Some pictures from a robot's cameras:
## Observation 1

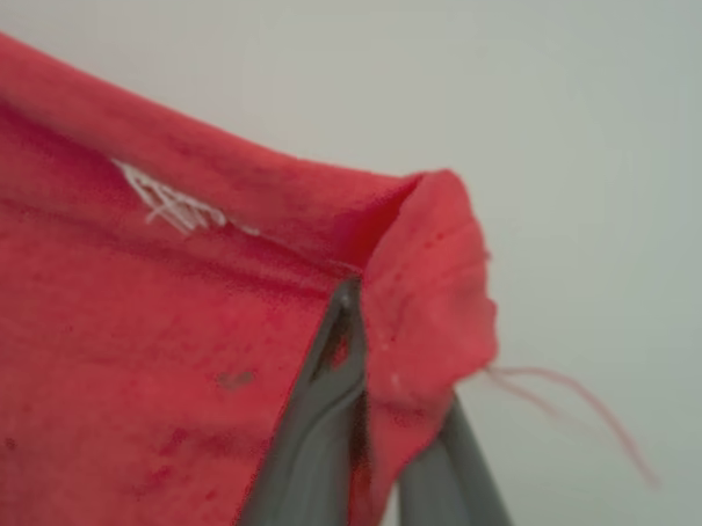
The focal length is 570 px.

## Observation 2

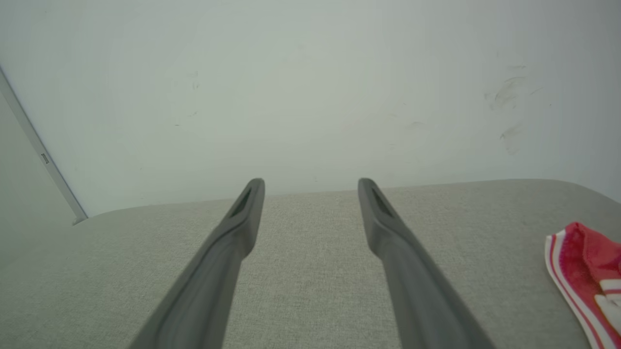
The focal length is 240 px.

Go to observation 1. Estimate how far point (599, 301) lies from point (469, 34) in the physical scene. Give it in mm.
122 millimeters

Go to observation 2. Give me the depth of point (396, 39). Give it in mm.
509 millimeters

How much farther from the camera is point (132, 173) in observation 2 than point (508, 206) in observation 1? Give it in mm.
570 millimeters

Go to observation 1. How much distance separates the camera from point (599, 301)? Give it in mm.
237 millimeters

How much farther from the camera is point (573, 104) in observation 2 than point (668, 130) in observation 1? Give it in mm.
283 millimeters

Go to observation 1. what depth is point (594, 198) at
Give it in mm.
225 millimeters

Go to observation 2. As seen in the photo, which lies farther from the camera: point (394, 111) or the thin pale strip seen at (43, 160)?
the thin pale strip seen at (43, 160)

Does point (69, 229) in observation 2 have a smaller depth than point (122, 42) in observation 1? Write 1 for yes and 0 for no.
0

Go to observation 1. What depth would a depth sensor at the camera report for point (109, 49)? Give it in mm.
237 millimeters

